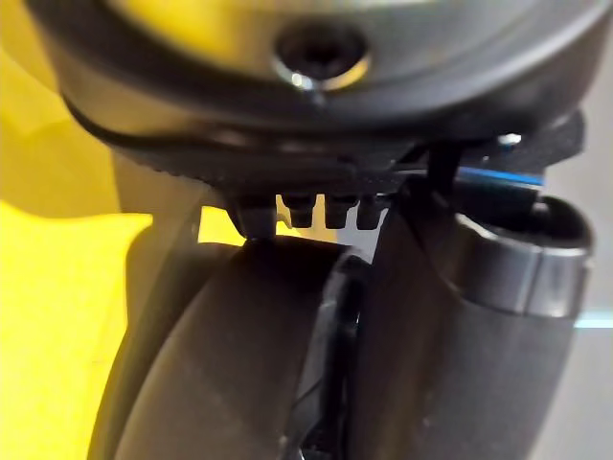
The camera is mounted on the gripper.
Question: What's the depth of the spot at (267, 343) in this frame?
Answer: About 7 cm.

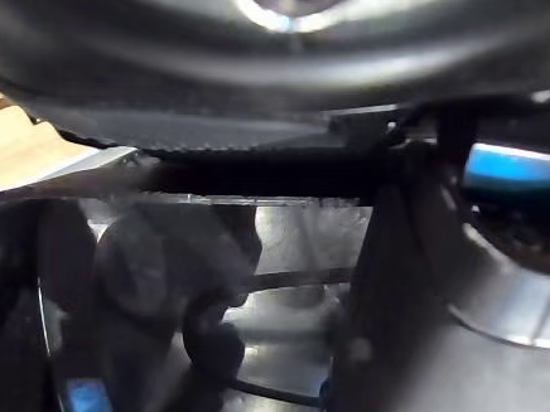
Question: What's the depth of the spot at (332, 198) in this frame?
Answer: About 8 cm.

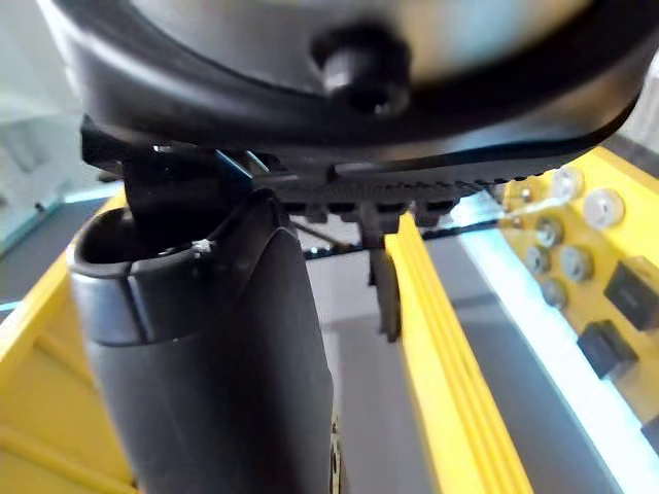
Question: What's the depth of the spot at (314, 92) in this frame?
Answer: About 5 cm.

